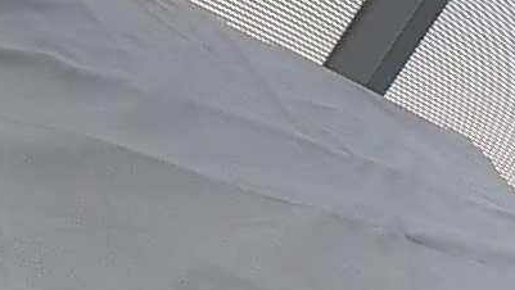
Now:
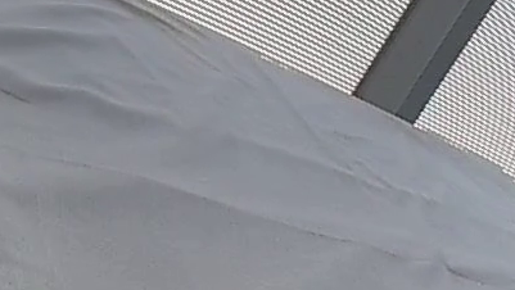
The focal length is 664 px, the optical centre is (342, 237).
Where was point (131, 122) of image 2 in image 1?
[90, 85]
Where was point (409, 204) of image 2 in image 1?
[371, 173]
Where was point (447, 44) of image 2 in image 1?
[418, 16]
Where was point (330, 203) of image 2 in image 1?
[290, 169]
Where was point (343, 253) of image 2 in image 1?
[299, 218]
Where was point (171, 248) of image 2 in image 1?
[122, 208]
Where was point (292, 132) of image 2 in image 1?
[256, 100]
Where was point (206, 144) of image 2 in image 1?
[165, 108]
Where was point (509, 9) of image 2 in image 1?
out of view
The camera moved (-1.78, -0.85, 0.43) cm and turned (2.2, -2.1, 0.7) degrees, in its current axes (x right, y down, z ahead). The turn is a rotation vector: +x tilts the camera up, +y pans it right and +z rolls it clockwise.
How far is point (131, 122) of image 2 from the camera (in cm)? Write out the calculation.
In image 1: (90, 85)
Lens distortion: too large to triangulate
Depth by eye ≈ 57.8 cm
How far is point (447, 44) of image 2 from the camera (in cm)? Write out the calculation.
In image 1: (418, 16)
Lens distortion: too large to triangulate
Depth by eye ≈ 144.1 cm
